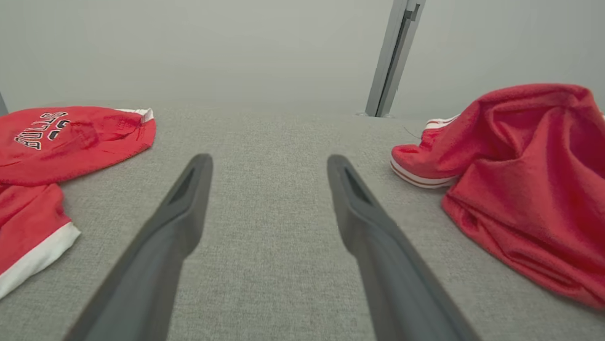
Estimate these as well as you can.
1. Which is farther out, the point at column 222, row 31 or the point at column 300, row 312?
point at column 222, row 31
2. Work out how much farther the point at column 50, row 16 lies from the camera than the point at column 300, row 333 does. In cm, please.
40.3
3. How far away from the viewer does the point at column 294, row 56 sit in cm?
68.1
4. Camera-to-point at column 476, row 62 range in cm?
71.1
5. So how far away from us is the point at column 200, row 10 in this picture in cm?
60.9
